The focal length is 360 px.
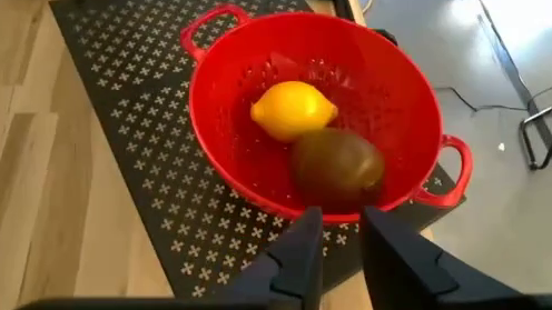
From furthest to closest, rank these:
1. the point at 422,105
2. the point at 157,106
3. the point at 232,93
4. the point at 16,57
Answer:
the point at 16,57
the point at 157,106
the point at 232,93
the point at 422,105

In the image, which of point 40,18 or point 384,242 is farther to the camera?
point 40,18

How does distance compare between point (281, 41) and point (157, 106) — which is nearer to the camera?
point (281, 41)

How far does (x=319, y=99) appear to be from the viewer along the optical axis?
0.24 meters

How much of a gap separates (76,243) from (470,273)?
1.240 ft

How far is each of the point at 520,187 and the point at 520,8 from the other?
4.364ft

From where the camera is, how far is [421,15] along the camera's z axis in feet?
6.40

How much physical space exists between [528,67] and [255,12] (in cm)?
204.0

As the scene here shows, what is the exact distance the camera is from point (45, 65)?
46.2 centimetres

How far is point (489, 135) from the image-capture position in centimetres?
155.8

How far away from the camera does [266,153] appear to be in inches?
9.80

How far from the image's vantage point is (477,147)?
1.52 m

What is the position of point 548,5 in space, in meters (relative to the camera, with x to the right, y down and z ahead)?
(1.741, -0.966, 2.140)

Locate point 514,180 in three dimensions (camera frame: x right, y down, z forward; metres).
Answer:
(1.022, 0.110, 1.446)

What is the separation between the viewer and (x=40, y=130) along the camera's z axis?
16.44 inches

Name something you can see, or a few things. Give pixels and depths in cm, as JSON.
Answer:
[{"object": "brown fruit", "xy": [335, 168], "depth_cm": 20.3}, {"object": "yellow lemon", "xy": [295, 109], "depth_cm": 23.5}]

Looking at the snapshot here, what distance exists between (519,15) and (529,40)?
22.6 cm

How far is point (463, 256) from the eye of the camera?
1.26 meters
